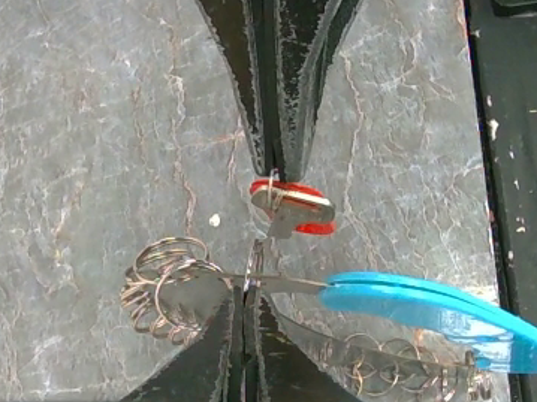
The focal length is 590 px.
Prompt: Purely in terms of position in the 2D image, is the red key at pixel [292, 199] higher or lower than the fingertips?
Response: Higher

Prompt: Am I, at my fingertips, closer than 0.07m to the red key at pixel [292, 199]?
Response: Yes

